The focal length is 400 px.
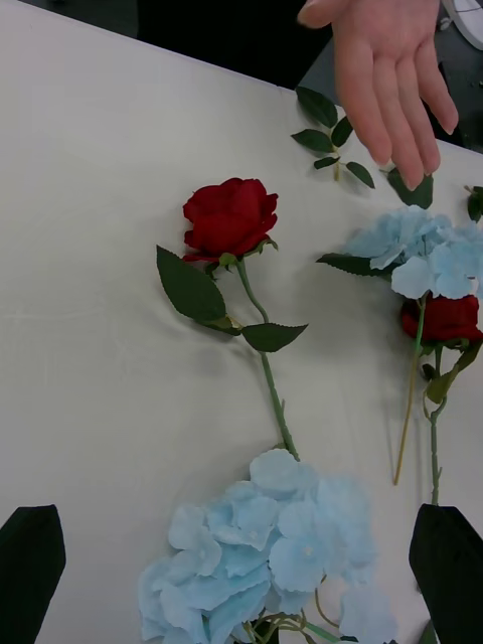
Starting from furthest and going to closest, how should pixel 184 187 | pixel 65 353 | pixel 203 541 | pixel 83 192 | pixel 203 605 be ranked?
pixel 184 187 → pixel 83 192 → pixel 65 353 → pixel 203 541 → pixel 203 605

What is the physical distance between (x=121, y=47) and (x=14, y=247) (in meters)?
0.24

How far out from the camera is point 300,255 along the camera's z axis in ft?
1.37

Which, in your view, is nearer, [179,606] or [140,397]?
[179,606]

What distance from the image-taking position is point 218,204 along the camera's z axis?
30.7 cm

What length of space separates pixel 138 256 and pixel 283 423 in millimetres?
191

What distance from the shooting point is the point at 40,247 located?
29.6cm

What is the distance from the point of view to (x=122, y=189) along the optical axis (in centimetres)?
34.2

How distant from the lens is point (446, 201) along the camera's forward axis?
0.59m

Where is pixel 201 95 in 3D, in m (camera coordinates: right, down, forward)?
(-0.040, -0.242, 0.417)

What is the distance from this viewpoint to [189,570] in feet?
0.82

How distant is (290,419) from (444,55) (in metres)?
3.13

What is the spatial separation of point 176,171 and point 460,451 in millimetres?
435

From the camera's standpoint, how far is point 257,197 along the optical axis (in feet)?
1.03

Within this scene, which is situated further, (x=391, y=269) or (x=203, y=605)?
(x=391, y=269)

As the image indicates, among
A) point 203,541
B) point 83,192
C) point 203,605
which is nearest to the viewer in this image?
point 203,605

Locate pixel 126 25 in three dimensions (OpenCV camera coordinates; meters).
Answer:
(-0.392, -1.032, 1.355)

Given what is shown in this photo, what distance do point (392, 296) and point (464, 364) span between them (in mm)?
108

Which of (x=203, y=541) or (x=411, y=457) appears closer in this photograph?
(x=203, y=541)

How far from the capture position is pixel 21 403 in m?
0.26

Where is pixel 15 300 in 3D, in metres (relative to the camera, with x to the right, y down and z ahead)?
(-0.159, -0.015, 0.278)

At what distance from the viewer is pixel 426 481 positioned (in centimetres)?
41.2

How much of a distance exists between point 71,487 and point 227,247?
206 mm
